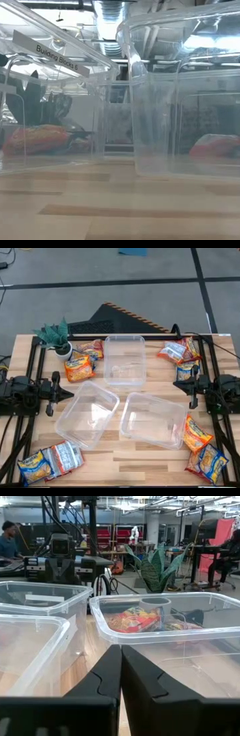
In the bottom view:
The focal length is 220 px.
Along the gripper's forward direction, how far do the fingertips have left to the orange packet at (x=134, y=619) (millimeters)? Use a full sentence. The orange packet at (x=134, y=619) lies ahead of the gripper tips, along the gripper axis, by 283 millimeters.
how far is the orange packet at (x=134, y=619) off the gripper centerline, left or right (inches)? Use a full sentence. The left-right offset of the orange packet at (x=134, y=619) with respect to the end effector is 2 inches to the right.
